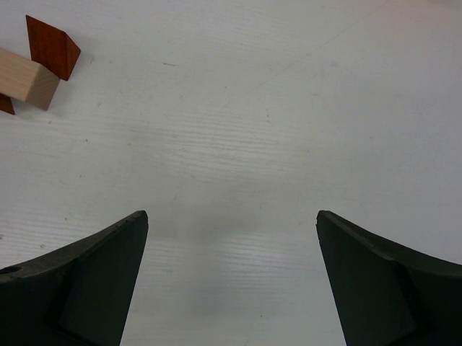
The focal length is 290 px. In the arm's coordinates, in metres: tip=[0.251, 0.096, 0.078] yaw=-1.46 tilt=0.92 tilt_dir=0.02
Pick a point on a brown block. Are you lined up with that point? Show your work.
Brown block: at (53, 50)
Going straight down, the gripper lands at: (223, 203)
Error right in the picture ≈ -0.129 m
Error up in the picture ≈ 0.117 m
Picture right, in the arm's axes = (cos(yaw), sin(yaw)) = (cos(-1.46), sin(-1.46)) = (0.111, -0.994)
Picture up, in the arm's axes = (-sin(yaw), cos(yaw)) = (0.994, 0.111)
Move = error right × picture right + error up × picture up = -0.129 × (0.111, -0.994) + 0.117 × (0.994, 0.111) = (0.102, 0.141) m
New position = tip + move = (0.251, 0.096) + (0.102, 0.141) = (0.353, 0.237) m
Distance to move = √(0.102² + 0.141²) = 0.174 m
Lined up (within 0.02 m)? 0.174 ≥ 0.02, so no
